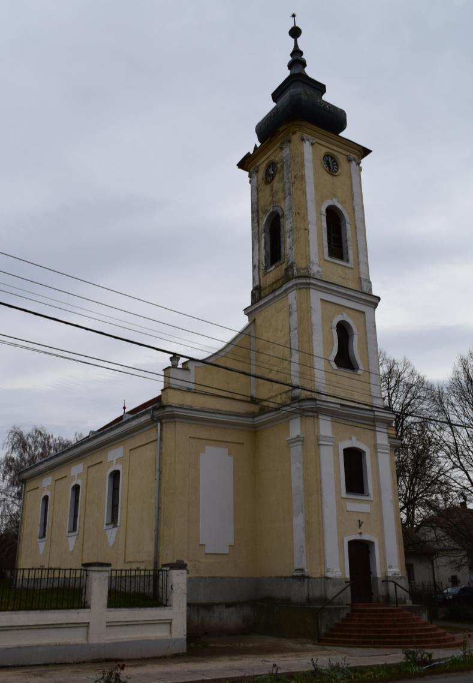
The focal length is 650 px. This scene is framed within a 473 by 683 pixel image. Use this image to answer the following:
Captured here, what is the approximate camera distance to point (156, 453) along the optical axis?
795 inches

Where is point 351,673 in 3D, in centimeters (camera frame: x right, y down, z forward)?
(203, 586, 1151)

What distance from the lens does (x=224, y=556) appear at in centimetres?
1995

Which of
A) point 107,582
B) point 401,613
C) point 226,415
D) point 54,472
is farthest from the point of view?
point 54,472

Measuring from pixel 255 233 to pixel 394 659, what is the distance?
16006 mm

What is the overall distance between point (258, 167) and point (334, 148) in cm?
308

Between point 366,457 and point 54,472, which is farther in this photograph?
point 54,472

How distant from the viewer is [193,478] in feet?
65.6

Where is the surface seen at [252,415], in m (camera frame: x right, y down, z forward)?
(0.54, 2.48, 21.92)

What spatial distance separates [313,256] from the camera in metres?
22.3

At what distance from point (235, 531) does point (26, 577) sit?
1100cm

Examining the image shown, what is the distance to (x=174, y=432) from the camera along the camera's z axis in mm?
20031

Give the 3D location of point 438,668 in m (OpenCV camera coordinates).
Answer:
(3.82, 6.18, 12.32)

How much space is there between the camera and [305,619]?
17.6 metres

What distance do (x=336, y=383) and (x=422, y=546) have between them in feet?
71.7

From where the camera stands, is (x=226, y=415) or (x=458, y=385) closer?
(x=226, y=415)

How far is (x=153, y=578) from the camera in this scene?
1644 cm

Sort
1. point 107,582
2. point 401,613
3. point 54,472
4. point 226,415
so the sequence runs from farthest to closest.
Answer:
point 54,472, point 226,415, point 401,613, point 107,582

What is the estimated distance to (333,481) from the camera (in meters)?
19.3

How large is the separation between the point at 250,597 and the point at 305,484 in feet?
13.3

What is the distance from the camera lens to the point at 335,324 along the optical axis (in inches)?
861

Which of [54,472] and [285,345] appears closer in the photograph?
[285,345]

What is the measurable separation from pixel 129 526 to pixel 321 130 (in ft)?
51.3
